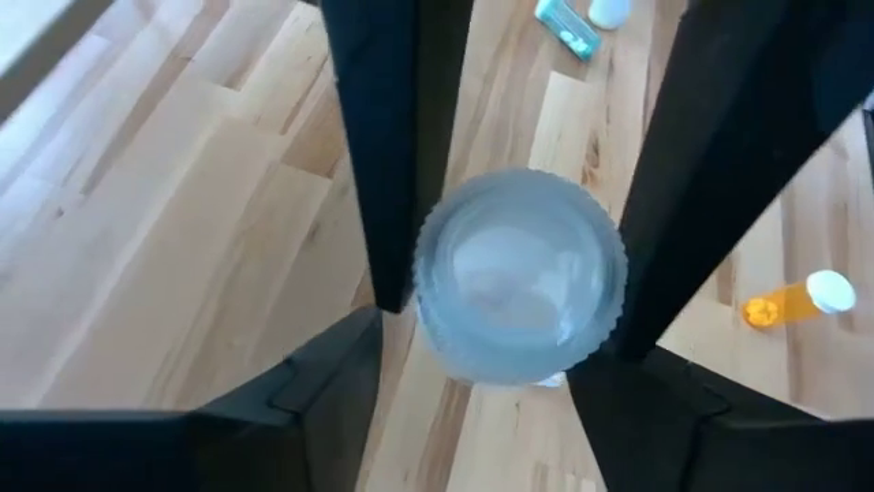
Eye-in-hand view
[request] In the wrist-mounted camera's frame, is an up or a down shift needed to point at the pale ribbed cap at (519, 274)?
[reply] Up, toward the pale ribbed cap at (519, 274).
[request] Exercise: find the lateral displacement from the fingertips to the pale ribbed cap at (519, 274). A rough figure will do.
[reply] Should be 3 mm to the right.
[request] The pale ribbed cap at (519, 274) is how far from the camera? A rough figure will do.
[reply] Somewhere near 74 mm.
